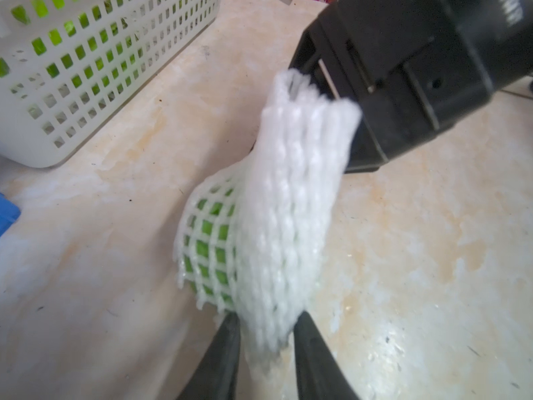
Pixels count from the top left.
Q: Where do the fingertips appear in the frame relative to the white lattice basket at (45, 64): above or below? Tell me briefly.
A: In the frame, the fingertips are below the white lattice basket at (45, 64).
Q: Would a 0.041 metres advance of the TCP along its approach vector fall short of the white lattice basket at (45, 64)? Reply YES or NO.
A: YES
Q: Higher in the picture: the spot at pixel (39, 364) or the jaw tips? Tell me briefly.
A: The jaw tips are higher in the picture.
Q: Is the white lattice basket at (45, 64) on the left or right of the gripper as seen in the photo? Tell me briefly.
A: To center on the white lattice basket at (45, 64), the arm must translate left.
